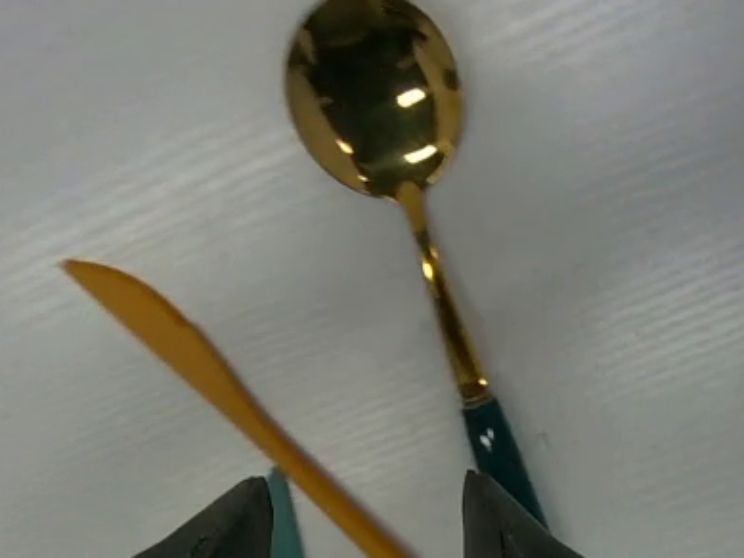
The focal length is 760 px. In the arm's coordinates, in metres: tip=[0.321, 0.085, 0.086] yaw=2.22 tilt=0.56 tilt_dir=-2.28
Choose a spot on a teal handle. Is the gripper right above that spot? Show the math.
Teal handle: at (496, 455)
Spot straight below the gripper: (402, 396)
Offset right in the picture ≈ 0.025 m
Offset up in the picture ≈ -0.015 m
Picture right, in the arm's axes = (cos(yaw), sin(yaw)) = (cos(2.22), sin(2.22)) = (-0.605, 0.797)
Picture up, in the arm's axes = (-sin(yaw), cos(yaw)) = (-0.797, -0.605)
Move = offset right · picture right + offset up · picture up = 0.025 · (-0.605, 0.797) + (-0.015) · (-0.797, -0.605) = (-0.003, 0.029) m
New position = tip + move = (0.321, 0.085) + (-0.003, 0.029) = (0.318, 0.114) m
Distance to move = √((-0.003)² + 0.029²) = 0.029 m
Lined up (within 0.02 m)? 0.029 ≥ 0.02, so no
